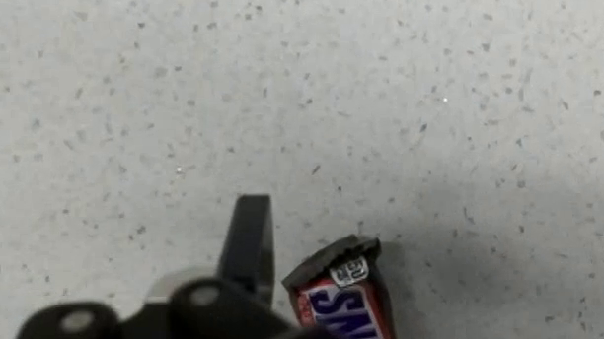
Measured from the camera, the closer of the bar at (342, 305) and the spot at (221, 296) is the spot at (221, 296).
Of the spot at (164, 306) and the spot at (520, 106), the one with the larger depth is the spot at (520, 106).
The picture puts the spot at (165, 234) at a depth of 25.6 cm.
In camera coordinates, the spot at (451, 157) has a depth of 25.1 cm.
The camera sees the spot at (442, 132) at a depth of 24.9 cm.
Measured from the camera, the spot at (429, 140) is 25.0 cm away.
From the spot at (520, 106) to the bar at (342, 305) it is 9.2 cm.
